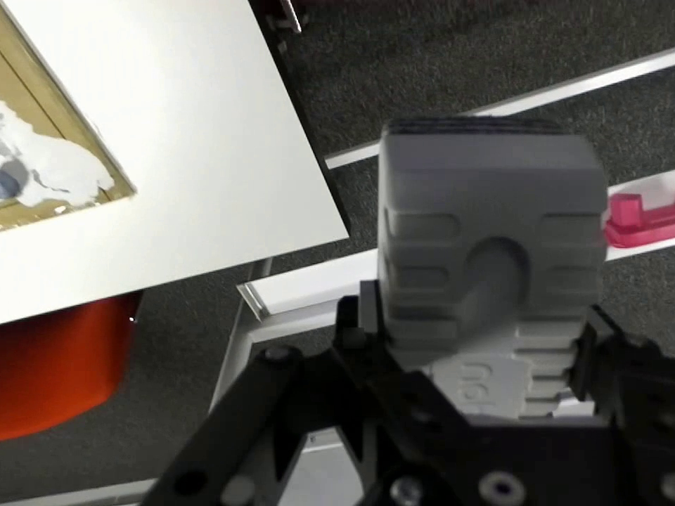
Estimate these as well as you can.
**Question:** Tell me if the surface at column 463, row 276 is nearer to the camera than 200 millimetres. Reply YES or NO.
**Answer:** YES

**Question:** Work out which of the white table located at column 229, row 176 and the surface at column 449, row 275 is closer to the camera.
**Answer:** The surface at column 449, row 275

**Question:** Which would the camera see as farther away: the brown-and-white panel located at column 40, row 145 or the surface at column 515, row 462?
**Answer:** The brown-and-white panel located at column 40, row 145

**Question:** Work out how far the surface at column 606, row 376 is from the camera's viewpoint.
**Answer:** Approx. 12.2 centimetres

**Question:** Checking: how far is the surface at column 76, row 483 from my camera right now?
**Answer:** Approx. 270.5 centimetres

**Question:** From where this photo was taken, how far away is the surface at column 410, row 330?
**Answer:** Approx. 13.1 centimetres

